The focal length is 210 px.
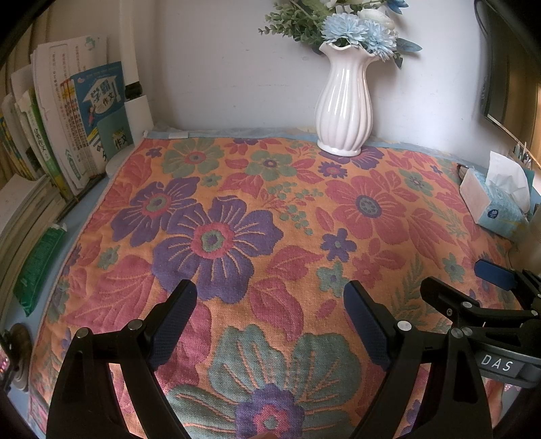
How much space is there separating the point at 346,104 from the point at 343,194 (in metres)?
0.132

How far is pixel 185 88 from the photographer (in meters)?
0.319

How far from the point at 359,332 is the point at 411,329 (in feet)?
0.090

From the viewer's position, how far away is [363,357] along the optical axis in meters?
0.105

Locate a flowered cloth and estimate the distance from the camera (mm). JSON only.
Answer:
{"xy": [271, 216], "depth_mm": 196}

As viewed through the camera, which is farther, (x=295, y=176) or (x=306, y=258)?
(x=295, y=176)

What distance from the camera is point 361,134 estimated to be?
25.7 cm

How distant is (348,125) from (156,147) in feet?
0.968

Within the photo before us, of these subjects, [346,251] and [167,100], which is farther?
[167,100]

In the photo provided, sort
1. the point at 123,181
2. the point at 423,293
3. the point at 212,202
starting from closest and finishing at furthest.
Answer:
the point at 423,293 < the point at 212,202 < the point at 123,181

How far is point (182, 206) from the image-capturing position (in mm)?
208

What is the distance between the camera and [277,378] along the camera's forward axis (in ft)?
0.326

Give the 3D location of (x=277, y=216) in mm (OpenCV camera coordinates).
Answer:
(8, -8, 196)

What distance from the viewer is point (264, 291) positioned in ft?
0.470

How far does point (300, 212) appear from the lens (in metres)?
0.202

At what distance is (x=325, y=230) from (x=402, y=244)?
3.15 inches

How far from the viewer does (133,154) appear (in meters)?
0.266

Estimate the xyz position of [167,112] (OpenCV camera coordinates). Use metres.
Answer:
(-0.212, -0.238, 0.352)
